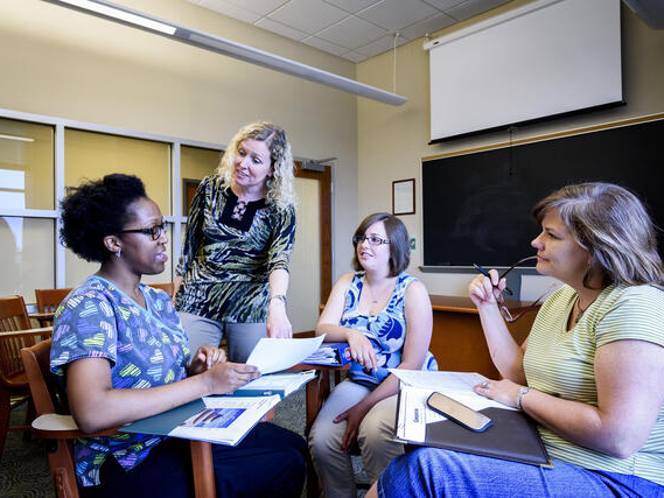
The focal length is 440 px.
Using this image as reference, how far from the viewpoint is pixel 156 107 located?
3.93 meters

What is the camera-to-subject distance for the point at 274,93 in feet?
15.7

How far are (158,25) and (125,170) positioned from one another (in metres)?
1.26

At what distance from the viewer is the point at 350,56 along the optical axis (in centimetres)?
533

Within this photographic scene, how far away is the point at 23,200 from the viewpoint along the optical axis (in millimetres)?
3186

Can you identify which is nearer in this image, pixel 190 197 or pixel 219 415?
pixel 219 415

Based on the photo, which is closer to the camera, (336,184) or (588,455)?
(588,455)

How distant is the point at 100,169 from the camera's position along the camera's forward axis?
3.56m

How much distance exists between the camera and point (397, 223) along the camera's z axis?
6.05ft

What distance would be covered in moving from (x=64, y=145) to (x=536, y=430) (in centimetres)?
368

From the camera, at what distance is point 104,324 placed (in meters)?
0.98

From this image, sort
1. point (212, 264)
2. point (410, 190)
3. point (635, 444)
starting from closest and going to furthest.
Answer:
point (635, 444) < point (212, 264) < point (410, 190)

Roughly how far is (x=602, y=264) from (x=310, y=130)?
14.5ft

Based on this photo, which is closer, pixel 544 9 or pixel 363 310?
pixel 363 310

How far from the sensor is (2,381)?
230 cm

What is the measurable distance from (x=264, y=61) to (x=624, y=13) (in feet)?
9.37

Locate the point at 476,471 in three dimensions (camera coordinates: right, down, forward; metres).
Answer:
(0.28, 0.43, 0.84)

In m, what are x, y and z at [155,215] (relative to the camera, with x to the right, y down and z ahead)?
(-0.49, -0.09, 1.21)

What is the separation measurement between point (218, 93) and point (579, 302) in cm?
405

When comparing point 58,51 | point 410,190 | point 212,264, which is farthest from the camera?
point 410,190

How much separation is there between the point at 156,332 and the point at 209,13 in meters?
4.05

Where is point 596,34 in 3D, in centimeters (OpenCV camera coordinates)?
(208, -169, 345)

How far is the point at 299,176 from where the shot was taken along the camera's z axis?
16.3 ft
